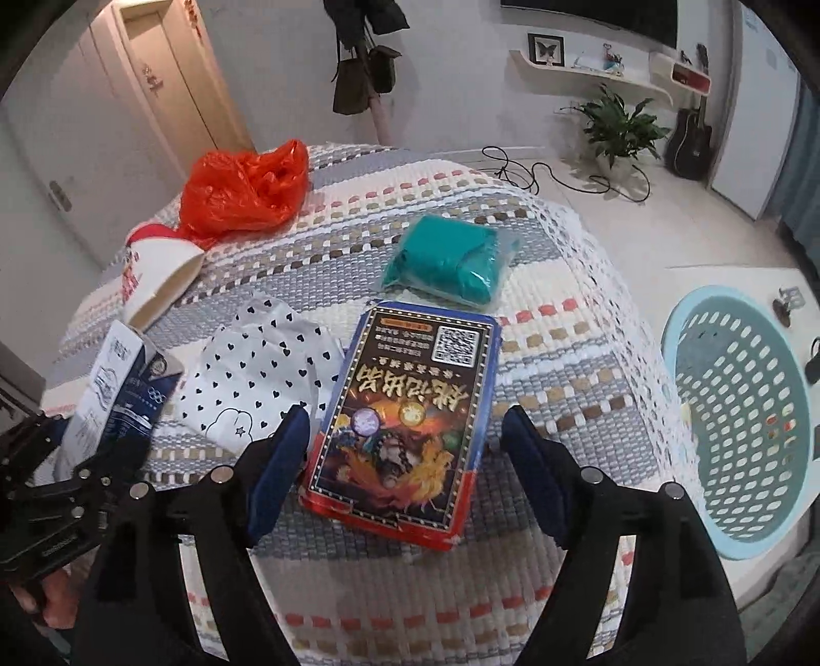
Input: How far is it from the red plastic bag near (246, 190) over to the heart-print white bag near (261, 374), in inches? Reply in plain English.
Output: Close to 5 inches.
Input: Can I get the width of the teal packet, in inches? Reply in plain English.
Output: Maybe 2 inches.
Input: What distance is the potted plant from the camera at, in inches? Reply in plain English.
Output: The potted plant sits about 38 inches away.
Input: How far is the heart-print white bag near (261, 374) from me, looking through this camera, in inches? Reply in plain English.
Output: 5 inches, roughly.
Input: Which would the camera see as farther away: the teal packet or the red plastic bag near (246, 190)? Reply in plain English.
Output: The red plastic bag sits farther back.
